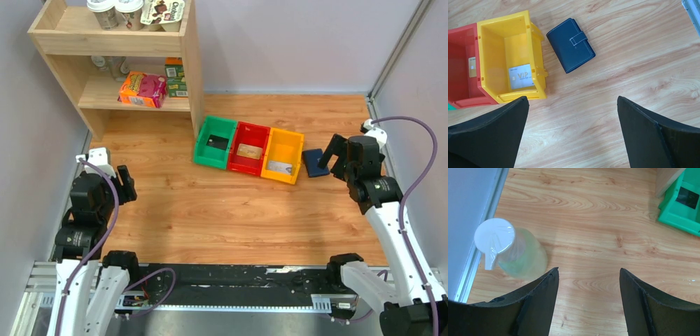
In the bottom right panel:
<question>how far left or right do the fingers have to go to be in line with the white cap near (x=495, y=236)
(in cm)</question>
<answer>left by 11.2 cm</answer>
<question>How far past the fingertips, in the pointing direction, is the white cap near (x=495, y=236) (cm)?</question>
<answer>4.8 cm</answer>
